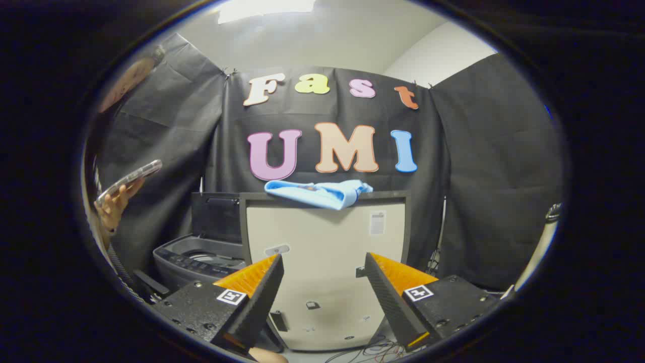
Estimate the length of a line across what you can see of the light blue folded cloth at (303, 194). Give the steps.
True size ≈ 16.8 cm
Edges: (272, 195), (360, 194)
Apparent size = sqrt((360 - 272)^2 + (195 - 194)^2) = 88 px
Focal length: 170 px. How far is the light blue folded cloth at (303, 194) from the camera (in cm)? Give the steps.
Depth = focal length * true size / apparent size = 170 * 16.8 / 88 = 32.5 cm
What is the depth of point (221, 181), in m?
0.76
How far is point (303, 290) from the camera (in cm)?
30.3
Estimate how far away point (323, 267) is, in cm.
31.3
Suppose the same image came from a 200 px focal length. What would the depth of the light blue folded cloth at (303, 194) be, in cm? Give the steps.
Depth = focal length * true size / apparent size = 200 * 16.8 / 88 = 38.2 cm
